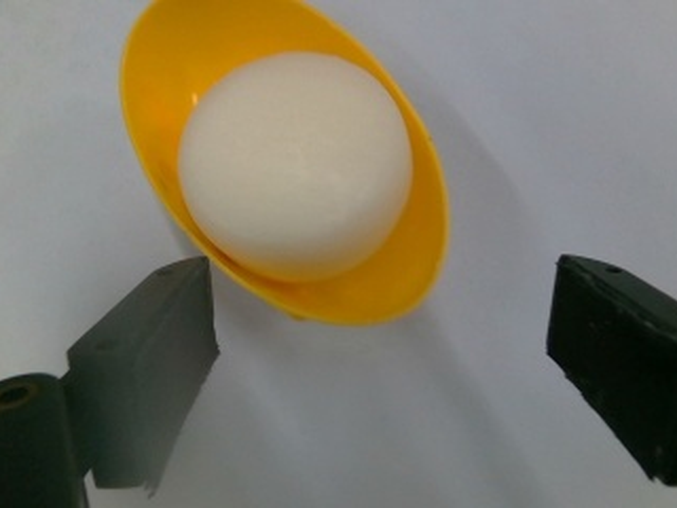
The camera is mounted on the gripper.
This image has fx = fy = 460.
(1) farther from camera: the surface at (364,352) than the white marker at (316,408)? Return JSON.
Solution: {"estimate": null}
(2) Point to a yellow egg cup. Return JSON.
Solution: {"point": [403, 282]}
